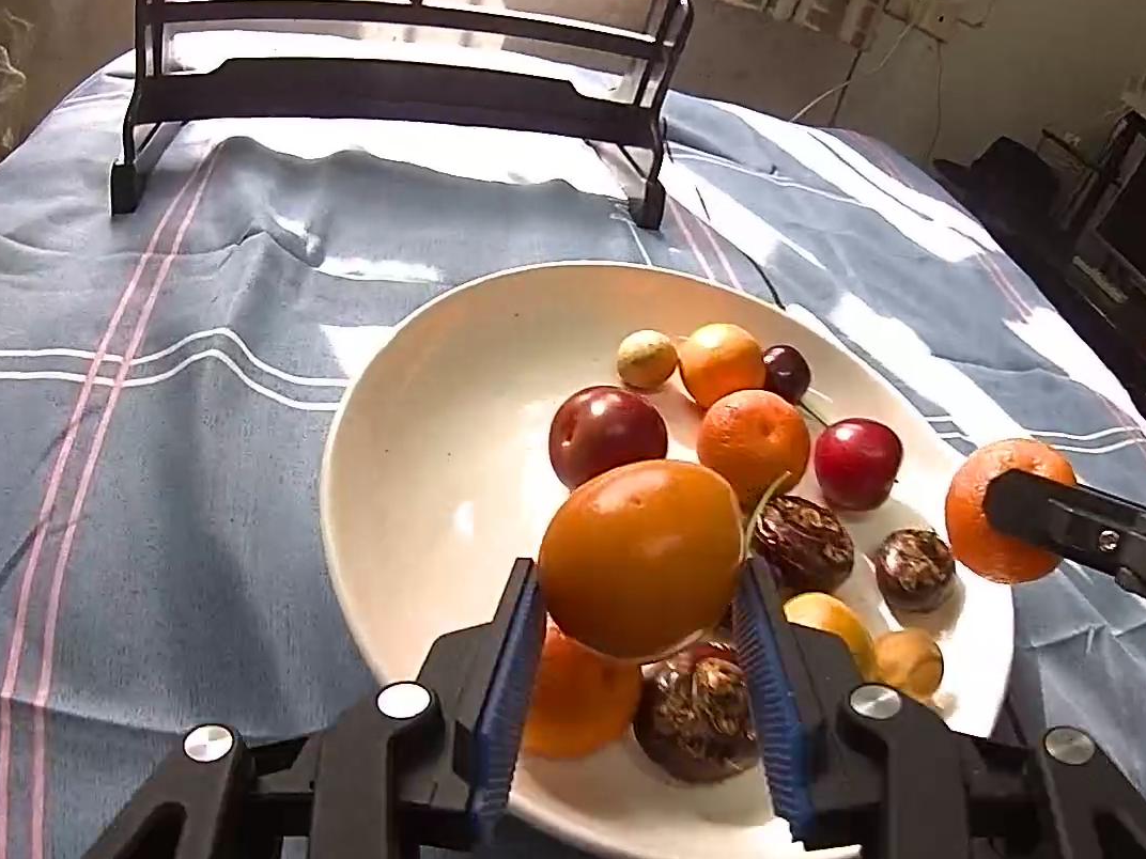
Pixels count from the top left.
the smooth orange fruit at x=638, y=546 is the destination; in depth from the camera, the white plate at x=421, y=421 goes closer
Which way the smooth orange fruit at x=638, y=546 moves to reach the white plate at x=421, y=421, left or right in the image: left.
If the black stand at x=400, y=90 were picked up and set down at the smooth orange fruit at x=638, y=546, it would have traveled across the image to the right.
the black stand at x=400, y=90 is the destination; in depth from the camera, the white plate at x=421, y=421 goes farther
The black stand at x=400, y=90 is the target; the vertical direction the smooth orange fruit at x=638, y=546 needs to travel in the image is up.
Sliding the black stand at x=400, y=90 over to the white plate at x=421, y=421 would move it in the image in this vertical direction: down.
